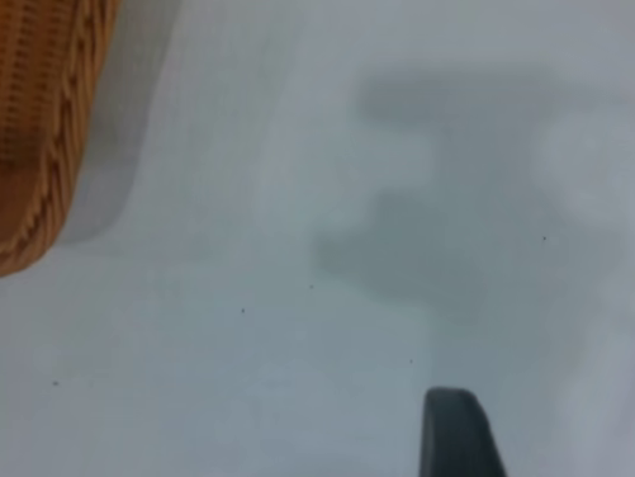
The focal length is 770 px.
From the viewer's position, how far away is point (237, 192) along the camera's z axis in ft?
1.323

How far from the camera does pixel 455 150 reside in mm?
401

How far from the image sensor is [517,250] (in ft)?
1.340

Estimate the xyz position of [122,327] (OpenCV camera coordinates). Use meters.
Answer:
(-0.105, 0.048, 0.412)

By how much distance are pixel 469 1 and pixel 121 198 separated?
0.668 feet

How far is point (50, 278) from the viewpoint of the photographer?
408mm

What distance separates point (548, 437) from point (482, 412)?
0.038 m

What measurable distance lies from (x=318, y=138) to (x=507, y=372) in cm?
16.0

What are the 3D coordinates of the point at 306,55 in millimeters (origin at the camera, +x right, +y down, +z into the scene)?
(-6, -93, 395)

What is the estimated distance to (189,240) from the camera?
40.6cm

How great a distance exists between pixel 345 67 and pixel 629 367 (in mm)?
217

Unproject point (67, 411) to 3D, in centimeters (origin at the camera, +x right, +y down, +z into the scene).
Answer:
(-13.7, 9.5, 41.8)

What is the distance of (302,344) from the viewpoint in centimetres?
41.4

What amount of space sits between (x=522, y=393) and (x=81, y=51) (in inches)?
11.05

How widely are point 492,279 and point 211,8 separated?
0.661 feet

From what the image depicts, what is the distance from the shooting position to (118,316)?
0.411m

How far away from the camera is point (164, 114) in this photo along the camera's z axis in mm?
398

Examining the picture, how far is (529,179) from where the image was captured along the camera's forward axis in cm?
40.4
